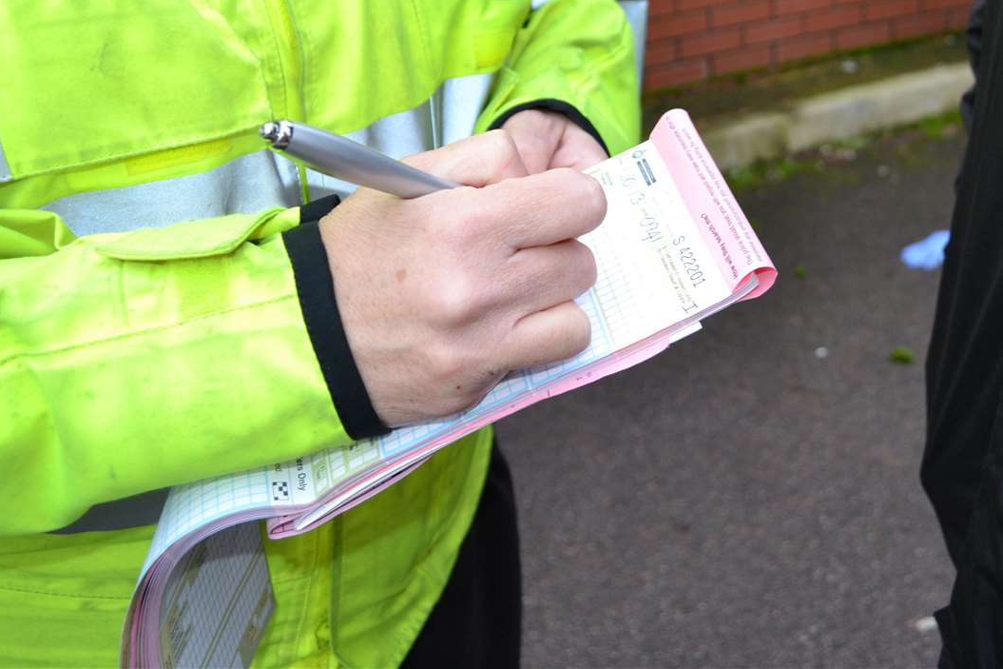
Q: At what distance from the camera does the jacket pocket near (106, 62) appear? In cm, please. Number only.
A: 71.1
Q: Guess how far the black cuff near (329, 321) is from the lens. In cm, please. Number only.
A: 66.7
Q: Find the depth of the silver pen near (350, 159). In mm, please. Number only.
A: 633
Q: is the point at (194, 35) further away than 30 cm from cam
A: Yep.
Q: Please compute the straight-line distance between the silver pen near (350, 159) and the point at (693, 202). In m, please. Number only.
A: 0.200
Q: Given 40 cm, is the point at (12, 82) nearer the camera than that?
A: Nope.
